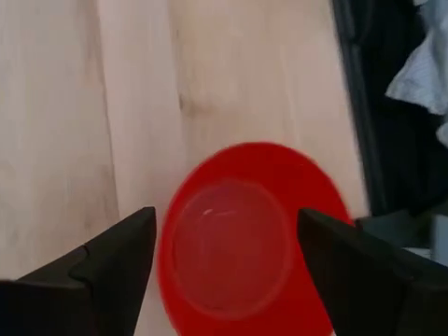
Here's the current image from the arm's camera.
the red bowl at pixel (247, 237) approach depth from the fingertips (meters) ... 0.084
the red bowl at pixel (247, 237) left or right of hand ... right
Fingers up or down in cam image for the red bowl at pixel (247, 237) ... down
